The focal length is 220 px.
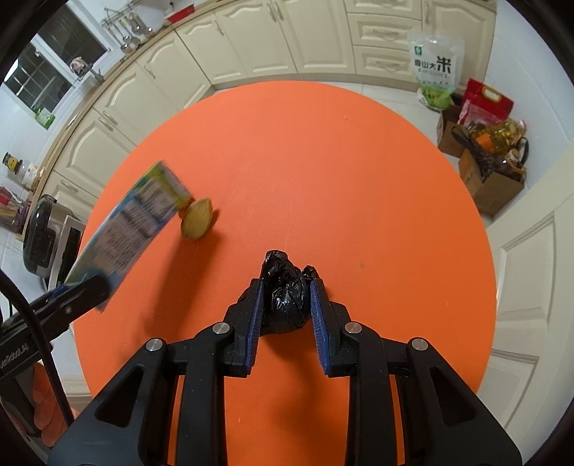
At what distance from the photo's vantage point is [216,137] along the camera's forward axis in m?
0.229

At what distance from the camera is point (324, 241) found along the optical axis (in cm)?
15.2

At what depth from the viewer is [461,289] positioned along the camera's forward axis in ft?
0.365

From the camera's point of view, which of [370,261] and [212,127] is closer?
[370,261]

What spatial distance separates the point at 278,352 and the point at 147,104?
155.8 centimetres

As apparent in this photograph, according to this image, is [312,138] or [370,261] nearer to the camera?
[370,261]

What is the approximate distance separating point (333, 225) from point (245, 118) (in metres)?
0.163

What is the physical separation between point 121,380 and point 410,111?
1.378 meters

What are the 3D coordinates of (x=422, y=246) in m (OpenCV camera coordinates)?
(0.093, 0.010, 0.130)

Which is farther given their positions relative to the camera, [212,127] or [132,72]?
[132,72]

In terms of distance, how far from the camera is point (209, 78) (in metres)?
1.391

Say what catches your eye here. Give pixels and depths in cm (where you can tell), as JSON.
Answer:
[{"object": "crumpled black plastic bag", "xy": [285, 286], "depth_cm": 11.2}, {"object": "clear rice bag", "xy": [434, 68]}]

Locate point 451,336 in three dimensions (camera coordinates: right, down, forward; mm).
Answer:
(109, 69, 103)

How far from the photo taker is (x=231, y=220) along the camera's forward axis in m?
0.181

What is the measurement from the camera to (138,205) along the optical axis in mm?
135

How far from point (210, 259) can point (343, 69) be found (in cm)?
140.8

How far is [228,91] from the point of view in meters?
0.266

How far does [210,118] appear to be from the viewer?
25.1cm
